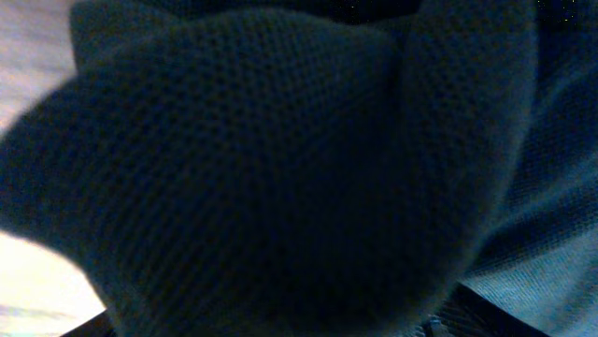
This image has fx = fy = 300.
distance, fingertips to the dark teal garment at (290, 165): 0.050 m
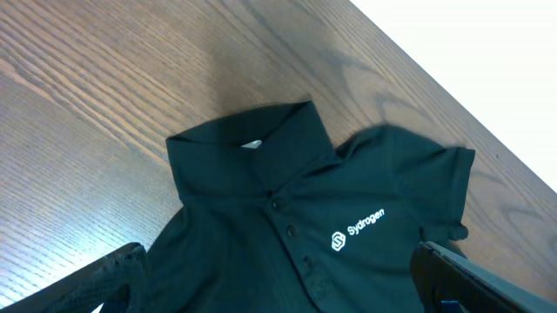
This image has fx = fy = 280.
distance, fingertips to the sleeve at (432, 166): 0.410 m
